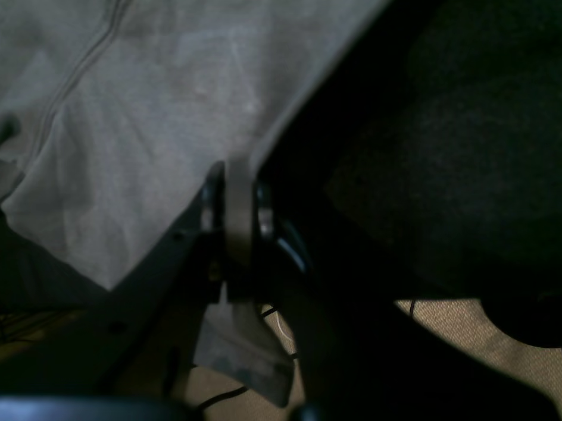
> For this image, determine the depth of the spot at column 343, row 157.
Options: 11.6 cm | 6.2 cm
11.6 cm
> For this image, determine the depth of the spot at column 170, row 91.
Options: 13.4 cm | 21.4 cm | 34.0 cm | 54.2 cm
13.4 cm
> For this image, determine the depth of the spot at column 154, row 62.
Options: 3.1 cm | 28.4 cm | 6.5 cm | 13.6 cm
13.6 cm
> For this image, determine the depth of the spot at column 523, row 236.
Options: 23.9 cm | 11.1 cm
11.1 cm
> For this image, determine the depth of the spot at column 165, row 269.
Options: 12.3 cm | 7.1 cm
7.1 cm
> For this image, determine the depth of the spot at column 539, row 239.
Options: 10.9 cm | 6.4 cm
10.9 cm
